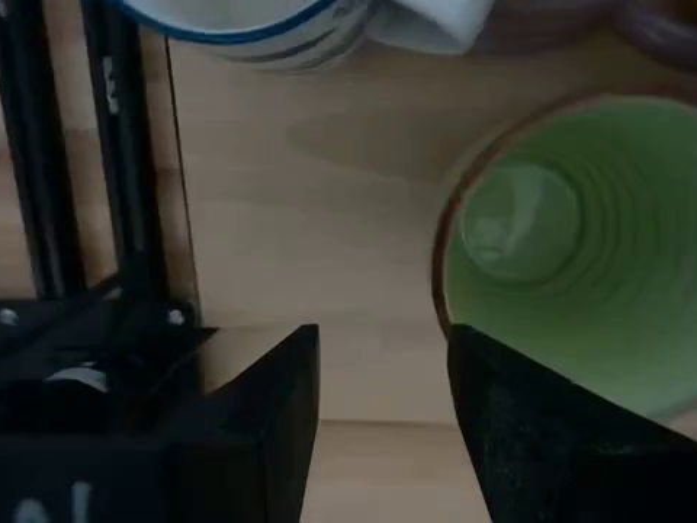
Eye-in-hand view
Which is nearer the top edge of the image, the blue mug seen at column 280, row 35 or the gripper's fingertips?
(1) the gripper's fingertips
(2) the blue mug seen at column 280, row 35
(2)
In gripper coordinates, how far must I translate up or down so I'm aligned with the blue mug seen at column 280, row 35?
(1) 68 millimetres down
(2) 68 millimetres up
(2)
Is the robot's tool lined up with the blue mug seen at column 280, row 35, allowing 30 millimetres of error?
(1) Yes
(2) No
(2)
